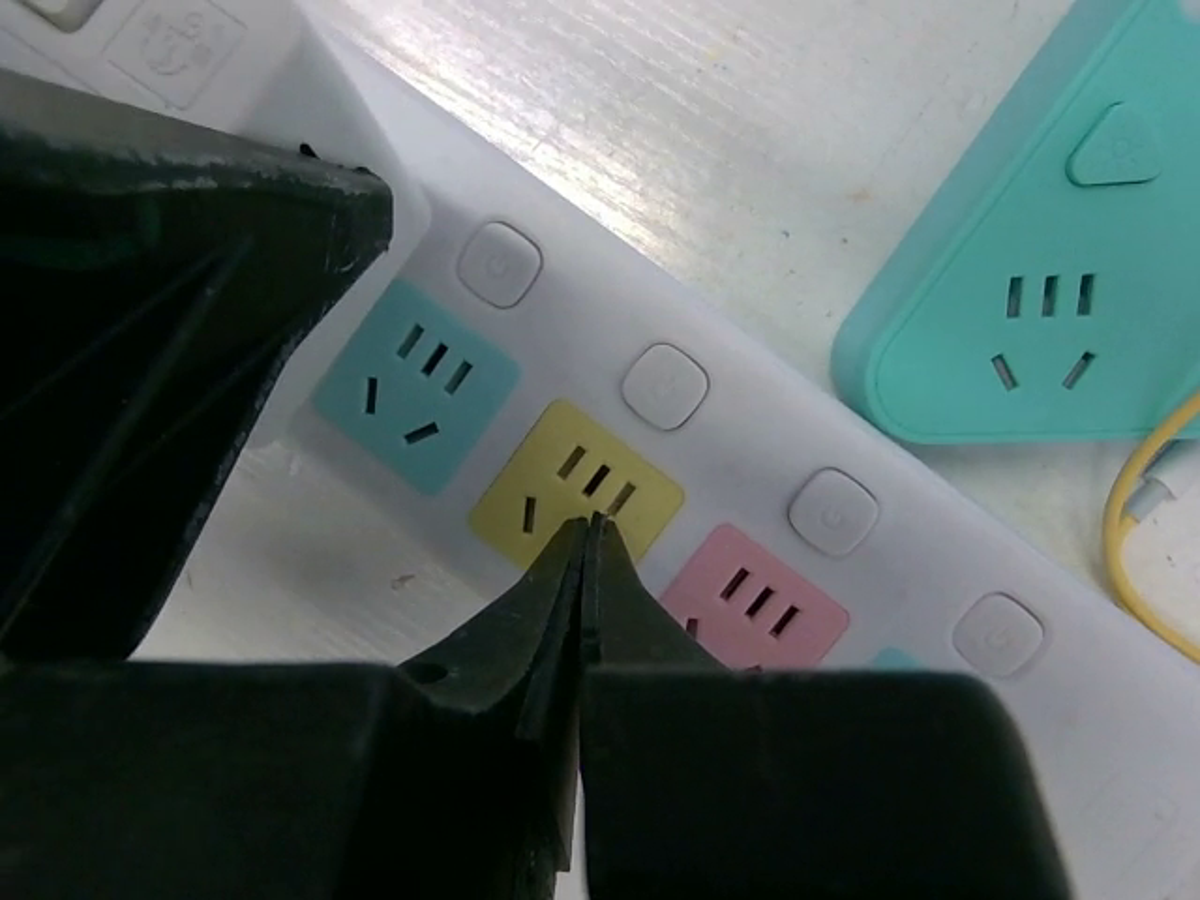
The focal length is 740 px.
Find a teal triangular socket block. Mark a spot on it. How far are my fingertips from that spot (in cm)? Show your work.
Where the fingertips would meet: pixel (588, 538), depth ≈ 14.9 cm
Teal triangular socket block: pixel (1032, 314), depth ≈ 13.6 cm
Ahead = object depth - fingertip depth = 13.6 - 14.9 = -1.3 cm
Right of the fingertips ≈ 8.3 cm
Down from the fingertips ≈ -4.3 cm
Distance = √(ahead² + right² + down²) = √((-1.3)² + 8.3² + (-4.3)²) = 9.4 cm
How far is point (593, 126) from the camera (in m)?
0.17
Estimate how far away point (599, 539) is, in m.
0.13
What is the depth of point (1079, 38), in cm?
12.9
